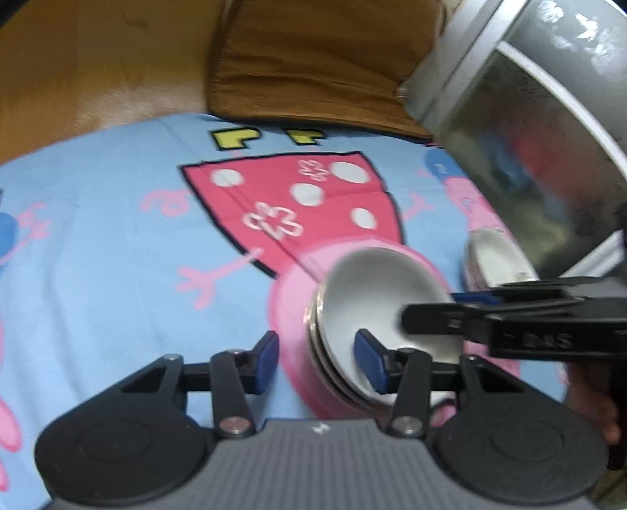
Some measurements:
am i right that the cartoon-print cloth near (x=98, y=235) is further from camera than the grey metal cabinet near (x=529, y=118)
No.
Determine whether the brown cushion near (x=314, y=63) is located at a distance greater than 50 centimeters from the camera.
No.
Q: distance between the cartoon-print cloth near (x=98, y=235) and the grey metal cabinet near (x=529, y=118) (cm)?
63.8
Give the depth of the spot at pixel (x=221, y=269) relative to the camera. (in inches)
7.3
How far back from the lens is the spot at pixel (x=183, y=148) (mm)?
243
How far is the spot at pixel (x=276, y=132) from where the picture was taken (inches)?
11.9
